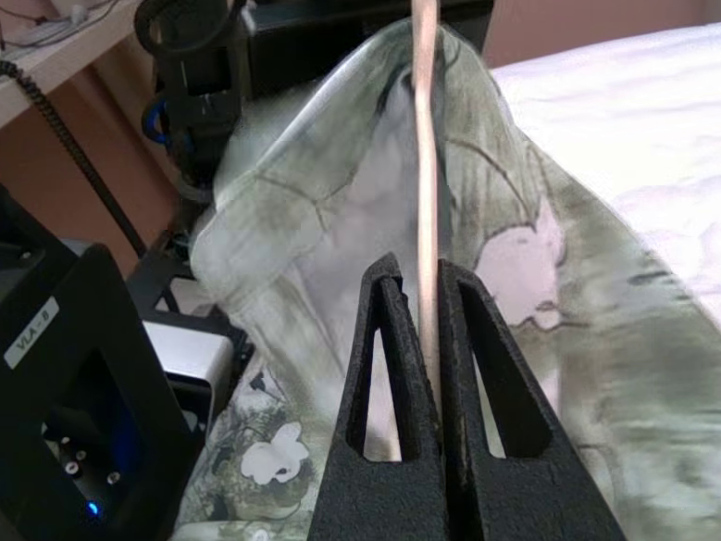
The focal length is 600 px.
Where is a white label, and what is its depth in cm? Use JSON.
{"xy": [47, 313], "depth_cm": 29.1}
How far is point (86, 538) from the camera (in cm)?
35.2
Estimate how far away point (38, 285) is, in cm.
28.6
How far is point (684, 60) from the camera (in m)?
0.645
